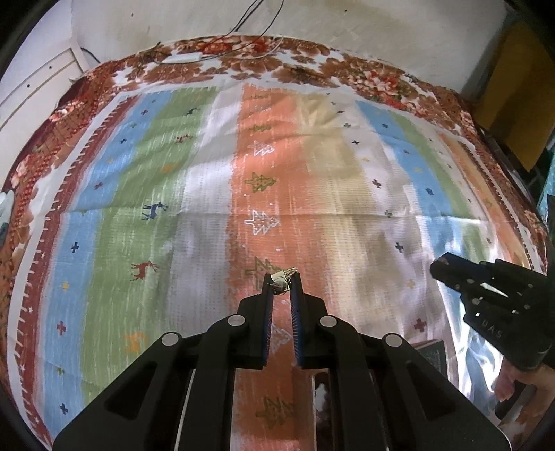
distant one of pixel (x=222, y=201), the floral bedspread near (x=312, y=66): The floral bedspread near (x=312, y=66)
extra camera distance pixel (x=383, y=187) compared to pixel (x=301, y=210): 4.7 centimetres
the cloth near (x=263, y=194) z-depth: 28.7 centimetres
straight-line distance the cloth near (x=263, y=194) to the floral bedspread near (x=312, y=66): 61.0 centimetres
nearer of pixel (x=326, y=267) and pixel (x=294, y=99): Pixel (x=326, y=267)
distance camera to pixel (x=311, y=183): 30.9 centimetres
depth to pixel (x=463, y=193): 39.5 centimetres
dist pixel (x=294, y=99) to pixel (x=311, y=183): 27.6 centimetres
